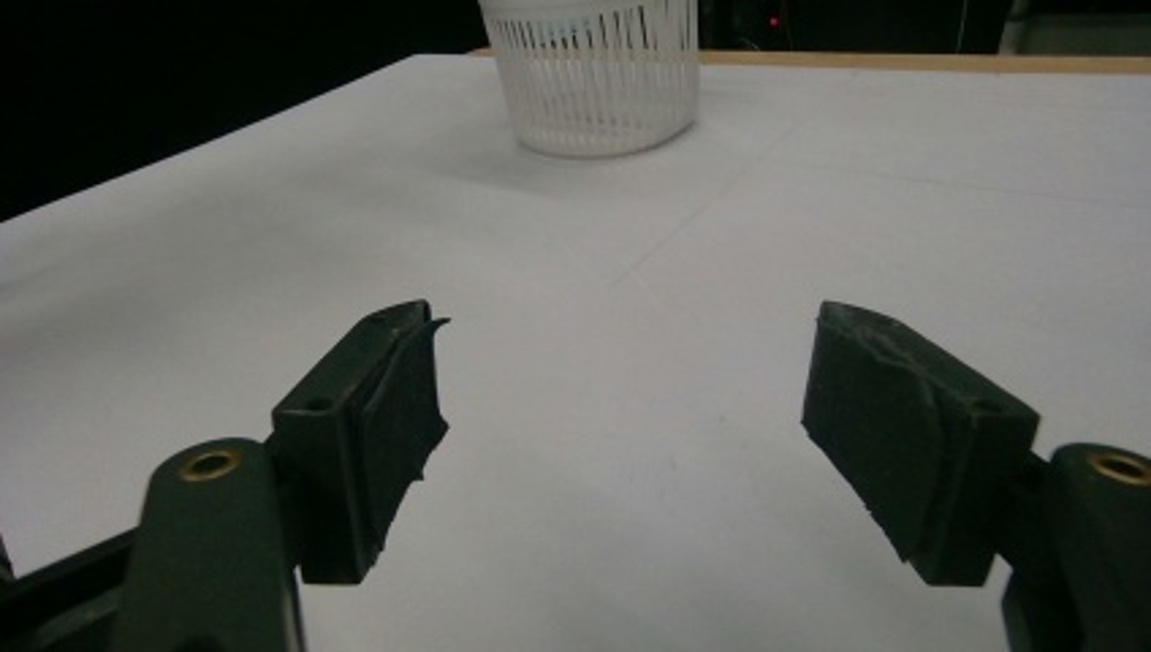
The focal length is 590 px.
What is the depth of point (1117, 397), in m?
0.16
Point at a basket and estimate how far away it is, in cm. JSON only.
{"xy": [598, 74], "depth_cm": 31.9}
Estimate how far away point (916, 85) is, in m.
0.36
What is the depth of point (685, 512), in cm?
16.0
